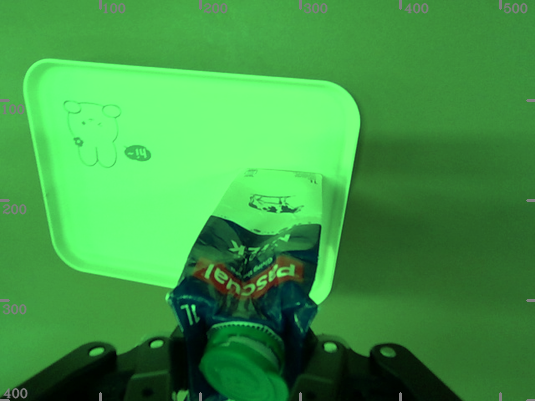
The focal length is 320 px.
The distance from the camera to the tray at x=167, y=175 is three hundred fifteen millimetres.
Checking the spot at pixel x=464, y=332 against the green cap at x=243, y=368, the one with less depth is the green cap at x=243, y=368.
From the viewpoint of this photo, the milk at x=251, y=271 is one hundred thirty-eight millimetres away.
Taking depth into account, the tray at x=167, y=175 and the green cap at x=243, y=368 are two hundred forty-one millimetres apart.
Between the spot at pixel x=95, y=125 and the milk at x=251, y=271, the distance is two hundred fifty-seven millimetres.
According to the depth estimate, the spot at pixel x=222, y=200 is two hundred six millimetres from the camera.
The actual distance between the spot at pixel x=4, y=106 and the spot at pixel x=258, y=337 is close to three hundred sixty-seven millimetres.
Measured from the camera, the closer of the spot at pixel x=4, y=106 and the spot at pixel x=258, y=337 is the spot at pixel x=258, y=337.
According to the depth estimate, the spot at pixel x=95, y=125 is three hundred ten millimetres from the camera.
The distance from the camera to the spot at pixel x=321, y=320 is three hundred forty-six millimetres.
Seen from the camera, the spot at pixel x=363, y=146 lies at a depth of two hundred seventy-eight millimetres.
